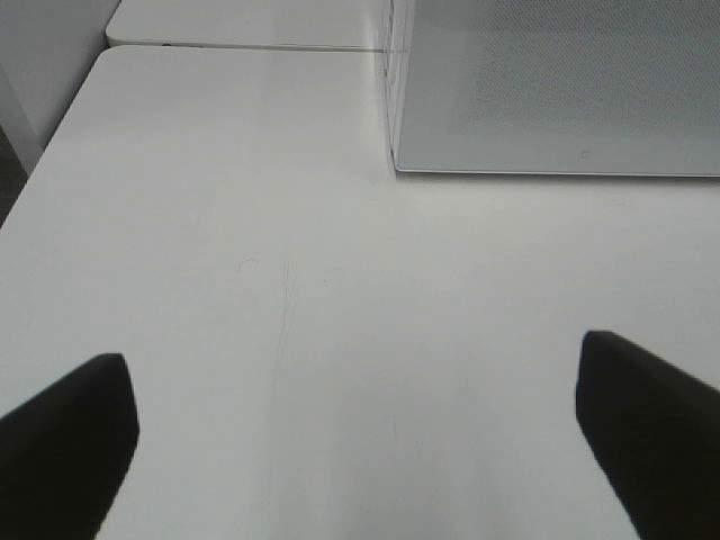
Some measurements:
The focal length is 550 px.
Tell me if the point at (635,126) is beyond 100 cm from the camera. No
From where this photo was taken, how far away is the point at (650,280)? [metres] About 0.470 m
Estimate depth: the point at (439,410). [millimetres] About 390 mm
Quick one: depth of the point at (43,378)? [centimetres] About 39.5 cm
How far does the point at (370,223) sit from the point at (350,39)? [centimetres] About 33.0 cm
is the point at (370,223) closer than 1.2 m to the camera Yes
